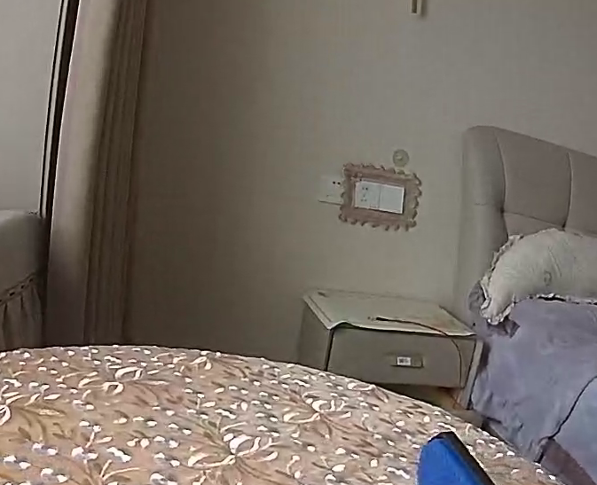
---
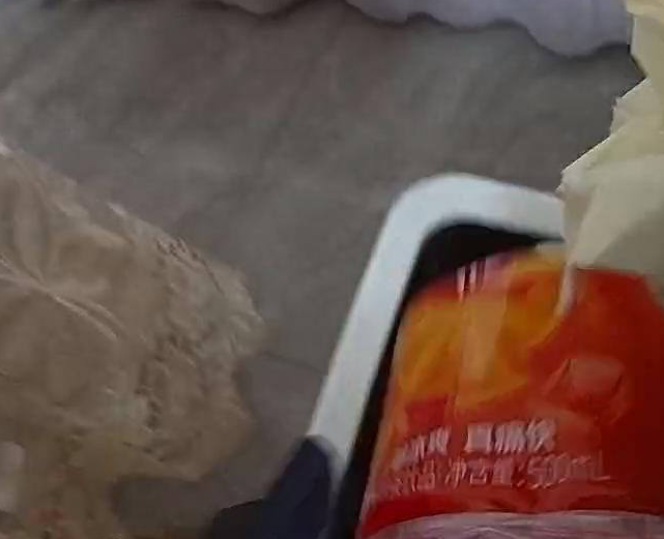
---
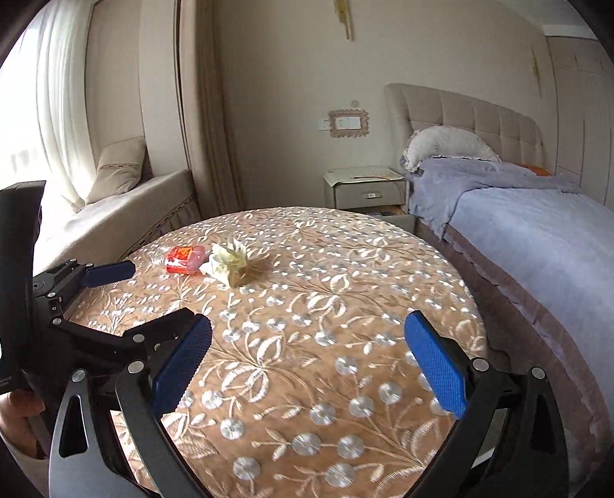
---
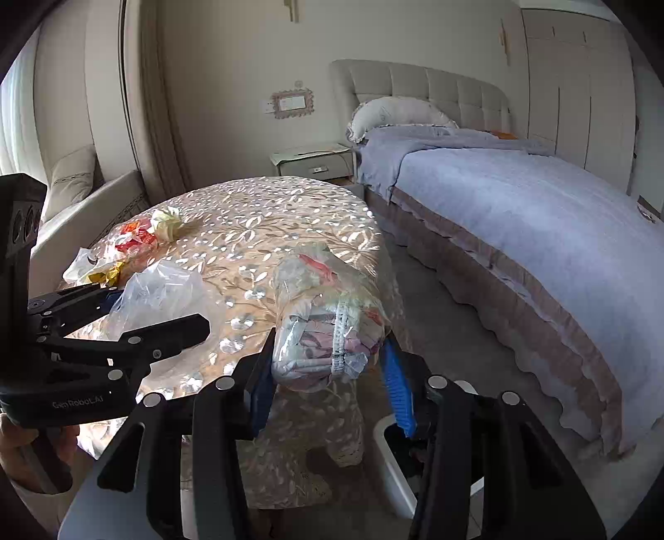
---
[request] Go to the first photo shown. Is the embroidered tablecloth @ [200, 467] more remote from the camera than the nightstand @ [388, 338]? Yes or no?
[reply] no
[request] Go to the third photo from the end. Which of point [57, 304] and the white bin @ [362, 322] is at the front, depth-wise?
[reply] point [57, 304]
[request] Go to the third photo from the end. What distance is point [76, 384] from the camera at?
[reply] 0.20 meters
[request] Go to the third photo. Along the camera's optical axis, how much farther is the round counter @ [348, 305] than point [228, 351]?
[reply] 0.05 meters
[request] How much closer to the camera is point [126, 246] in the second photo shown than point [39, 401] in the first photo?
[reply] 0.27 meters
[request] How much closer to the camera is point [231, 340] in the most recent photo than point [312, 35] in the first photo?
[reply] 1.45 meters
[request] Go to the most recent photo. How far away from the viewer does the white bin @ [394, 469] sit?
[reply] 0.30 meters
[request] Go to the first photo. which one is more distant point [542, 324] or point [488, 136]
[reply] point [488, 136]
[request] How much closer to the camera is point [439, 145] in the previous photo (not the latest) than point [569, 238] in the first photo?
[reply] 0.43 meters
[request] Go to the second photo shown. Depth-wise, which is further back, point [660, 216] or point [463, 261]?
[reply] point [463, 261]
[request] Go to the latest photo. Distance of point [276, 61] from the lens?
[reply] 1.21 meters
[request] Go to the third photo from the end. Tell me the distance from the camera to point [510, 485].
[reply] 0.08 meters
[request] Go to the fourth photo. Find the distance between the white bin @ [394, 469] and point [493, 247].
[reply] 0.68 meters
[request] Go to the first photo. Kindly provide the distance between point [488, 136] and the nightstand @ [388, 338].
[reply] 0.80 meters
